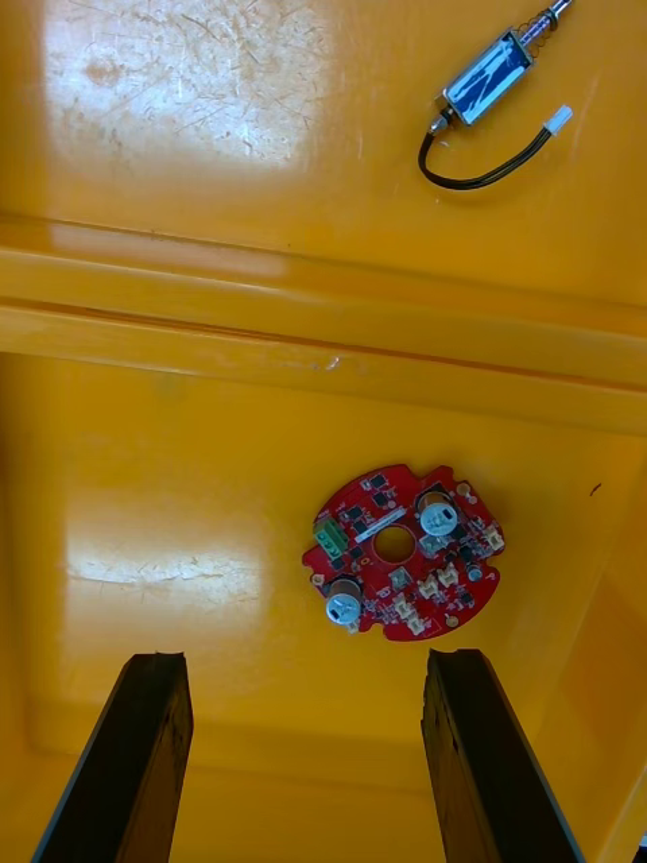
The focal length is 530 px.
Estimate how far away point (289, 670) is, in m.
0.295
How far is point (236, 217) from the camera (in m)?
0.213
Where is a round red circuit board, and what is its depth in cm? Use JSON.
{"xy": [432, 585], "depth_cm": 25.4}
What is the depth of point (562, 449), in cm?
24.4
